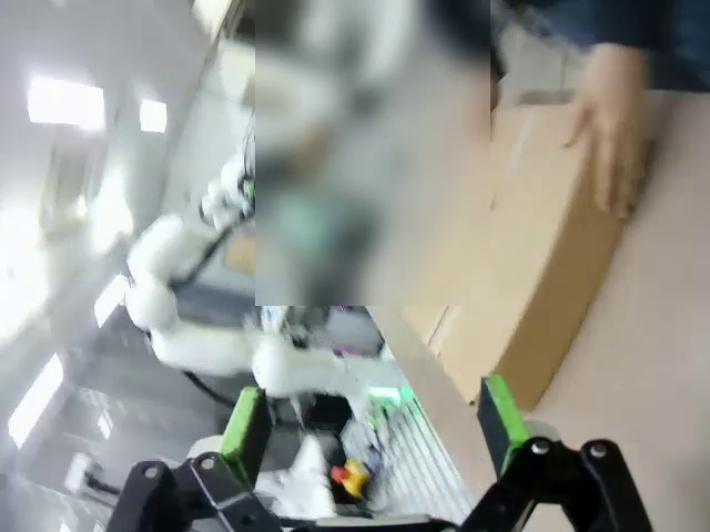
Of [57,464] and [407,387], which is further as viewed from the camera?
[57,464]

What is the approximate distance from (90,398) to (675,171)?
4.02 metres

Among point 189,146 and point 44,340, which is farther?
point 189,146

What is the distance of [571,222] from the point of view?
348mm

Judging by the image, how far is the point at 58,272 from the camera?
249.9 centimetres

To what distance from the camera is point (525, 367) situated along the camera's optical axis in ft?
1.35

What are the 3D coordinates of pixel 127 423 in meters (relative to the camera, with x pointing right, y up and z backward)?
(-2.006, -1.297, -2.963)

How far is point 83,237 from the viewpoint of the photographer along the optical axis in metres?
2.85

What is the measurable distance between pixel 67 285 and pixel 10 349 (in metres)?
0.88

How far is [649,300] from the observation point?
338 millimetres

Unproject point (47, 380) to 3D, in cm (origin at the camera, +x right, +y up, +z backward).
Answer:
(-256.0, -86.9, -255.4)

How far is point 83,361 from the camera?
3.26 metres

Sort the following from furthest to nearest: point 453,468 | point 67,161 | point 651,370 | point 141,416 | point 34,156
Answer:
point 141,416, point 67,161, point 34,156, point 453,468, point 651,370

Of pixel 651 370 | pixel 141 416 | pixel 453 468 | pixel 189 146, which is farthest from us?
pixel 189 146

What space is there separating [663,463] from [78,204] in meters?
3.46

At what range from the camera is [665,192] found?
13.33 inches

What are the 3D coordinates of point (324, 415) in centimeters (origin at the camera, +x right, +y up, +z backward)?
(-20.1, -88.4, -244.7)

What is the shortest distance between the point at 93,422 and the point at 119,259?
1.82 m

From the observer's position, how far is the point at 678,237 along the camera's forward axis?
0.32 metres

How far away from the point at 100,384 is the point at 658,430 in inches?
158.79

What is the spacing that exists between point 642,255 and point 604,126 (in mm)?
145

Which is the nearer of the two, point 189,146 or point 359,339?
point 359,339

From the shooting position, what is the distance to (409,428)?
0.92 m
